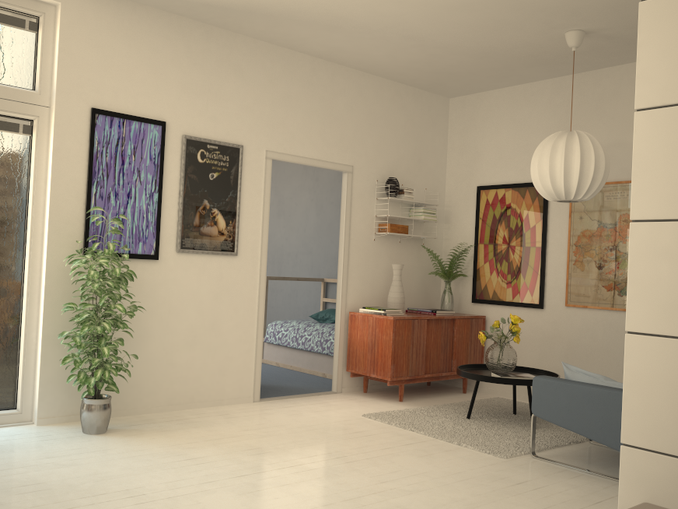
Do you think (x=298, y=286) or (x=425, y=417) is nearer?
(x=425, y=417)

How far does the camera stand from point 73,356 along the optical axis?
14.2ft

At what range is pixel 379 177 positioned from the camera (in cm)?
642

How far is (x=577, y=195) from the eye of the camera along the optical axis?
487 cm

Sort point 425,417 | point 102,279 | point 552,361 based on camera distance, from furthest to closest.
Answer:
point 552,361
point 425,417
point 102,279

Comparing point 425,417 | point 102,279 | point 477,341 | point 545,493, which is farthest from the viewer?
point 477,341

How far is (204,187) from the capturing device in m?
5.18

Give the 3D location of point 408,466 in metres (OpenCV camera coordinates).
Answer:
(0.40, 1.21, 3.95)

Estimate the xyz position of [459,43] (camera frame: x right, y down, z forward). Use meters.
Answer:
(0.94, -1.64, 5.39)

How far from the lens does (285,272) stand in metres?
9.01

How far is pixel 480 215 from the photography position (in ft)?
21.9

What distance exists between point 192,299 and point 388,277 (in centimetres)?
209

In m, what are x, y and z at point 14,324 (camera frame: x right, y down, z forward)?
(-2.10, 0.45, 4.42)

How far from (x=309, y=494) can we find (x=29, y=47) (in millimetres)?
3317

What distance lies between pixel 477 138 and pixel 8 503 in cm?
521

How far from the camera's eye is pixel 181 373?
16.7ft

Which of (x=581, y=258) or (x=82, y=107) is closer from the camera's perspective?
(x=82, y=107)

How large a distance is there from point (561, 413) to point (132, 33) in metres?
3.77

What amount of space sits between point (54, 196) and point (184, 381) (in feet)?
5.37

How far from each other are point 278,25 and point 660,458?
4.99 m

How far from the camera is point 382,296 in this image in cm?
648

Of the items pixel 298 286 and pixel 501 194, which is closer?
pixel 501 194

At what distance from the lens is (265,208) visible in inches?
219
